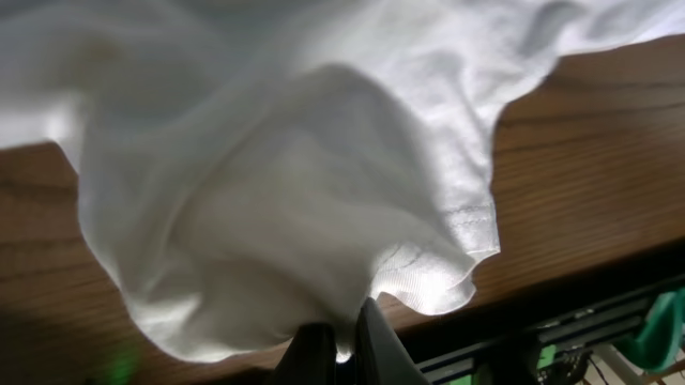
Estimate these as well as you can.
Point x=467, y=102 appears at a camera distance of 14.1 cm.
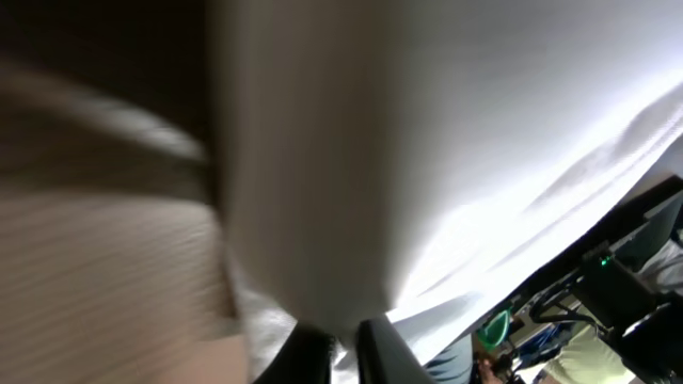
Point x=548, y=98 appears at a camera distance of 13.4 cm.
